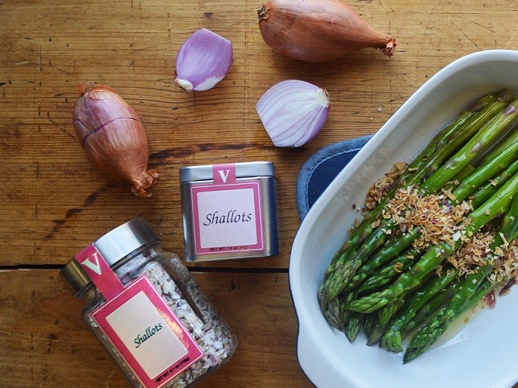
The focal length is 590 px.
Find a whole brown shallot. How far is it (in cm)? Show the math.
Pixel: (317, 28)
Opposite edges: (259, 17), (394, 42)
Size in pixels = √((394 − 259)² + (42 − 17)²) = 137 px
Real size ≈ 8.5 cm
Depth = focal length × real size ÷ size in pixels = 590 × 8.5 ÷ 137 = 36.6 cm
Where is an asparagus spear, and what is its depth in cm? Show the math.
Pixel: (407, 179)
Opposite edges: (319, 297), (503, 91)
Size in pixels = √((503 − 319)² + (297 − 91)²) = 276 px
Real size ≈ 17.3 cm
Depth = focal length × real size ÷ size in pixels = 590 × 17.3 ÷ 276 = 37.0 cm
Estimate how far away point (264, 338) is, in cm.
38.9
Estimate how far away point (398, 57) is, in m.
0.39
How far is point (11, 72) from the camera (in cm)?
39.3
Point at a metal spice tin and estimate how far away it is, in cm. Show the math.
Pixel: (229, 211)
Opposite edges: (218, 259), (239, 162)
Size in pixels = √((239 − 218)² + (259 − 162)²) = 99 px
Real size ≈ 5.9 cm
Depth = focal length × real size ÷ size in pixels = 590 × 5.9 ÷ 99 = 35.2 cm
